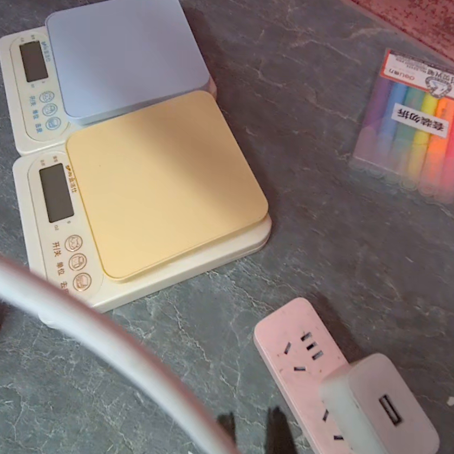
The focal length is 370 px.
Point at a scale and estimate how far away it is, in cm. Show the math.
Pixel: (143, 204)
Endpoints: (15, 188), (218, 107)
Span in pixels = sqrt((218 - 15)^2 + (188 - 107)^2) = 219 px
Real span ≈ 17.0 cm
Depth = focal length * real span / span in pixels = 370 * 17.0 / 219 = 28.7 cm
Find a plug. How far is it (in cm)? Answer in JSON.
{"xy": [388, 430], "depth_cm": 16.7}
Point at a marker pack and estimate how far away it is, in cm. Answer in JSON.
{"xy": [417, 125], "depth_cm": 33.0}
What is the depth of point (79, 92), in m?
0.305
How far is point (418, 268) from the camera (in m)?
0.293
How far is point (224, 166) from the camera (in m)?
0.281
